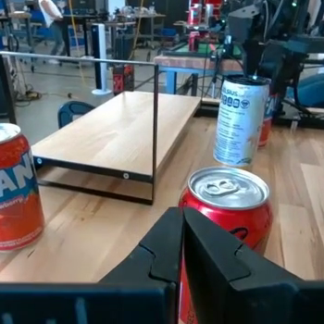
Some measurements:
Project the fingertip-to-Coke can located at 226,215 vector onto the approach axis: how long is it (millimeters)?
64 mm
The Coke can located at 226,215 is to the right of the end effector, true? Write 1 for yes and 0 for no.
1
